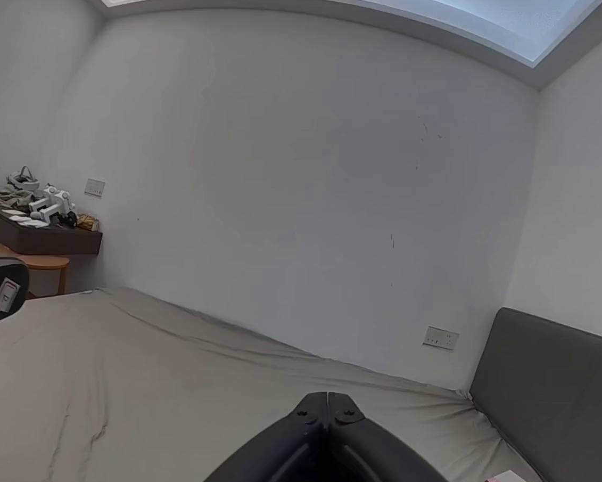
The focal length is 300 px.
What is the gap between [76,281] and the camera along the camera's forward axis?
164.6 cm

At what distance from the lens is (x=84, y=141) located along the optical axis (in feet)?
5.528

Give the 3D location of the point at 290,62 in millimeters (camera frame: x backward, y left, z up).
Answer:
(-1527, 79, 1010)

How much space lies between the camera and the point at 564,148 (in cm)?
105.6

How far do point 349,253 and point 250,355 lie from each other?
65.7 cm

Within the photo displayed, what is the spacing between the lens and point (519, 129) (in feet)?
4.422

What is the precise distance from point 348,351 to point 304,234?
0.617 metres

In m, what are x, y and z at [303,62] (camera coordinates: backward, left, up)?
(-1.517, 0.005, 1.004)

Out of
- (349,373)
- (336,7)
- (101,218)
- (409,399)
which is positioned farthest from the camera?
(101,218)

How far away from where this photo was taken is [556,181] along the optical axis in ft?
3.582

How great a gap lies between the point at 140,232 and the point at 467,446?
6.116ft

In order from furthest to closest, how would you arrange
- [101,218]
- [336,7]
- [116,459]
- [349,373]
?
[101,218]
[336,7]
[349,373]
[116,459]

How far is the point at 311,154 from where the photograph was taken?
148.2cm

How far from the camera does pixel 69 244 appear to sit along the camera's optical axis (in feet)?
4.495

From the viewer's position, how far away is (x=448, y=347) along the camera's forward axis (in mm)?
1343

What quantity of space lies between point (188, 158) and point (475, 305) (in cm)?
170.9

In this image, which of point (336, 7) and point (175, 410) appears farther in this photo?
point (336, 7)

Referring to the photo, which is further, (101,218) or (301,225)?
(101,218)

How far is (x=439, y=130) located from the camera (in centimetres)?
140.7

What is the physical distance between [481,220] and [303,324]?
3.459 feet

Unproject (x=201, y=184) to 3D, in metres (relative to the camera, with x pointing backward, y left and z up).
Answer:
(-1.550, 0.528, 0.304)

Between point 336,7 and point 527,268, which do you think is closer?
point 527,268

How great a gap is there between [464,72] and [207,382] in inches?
77.45
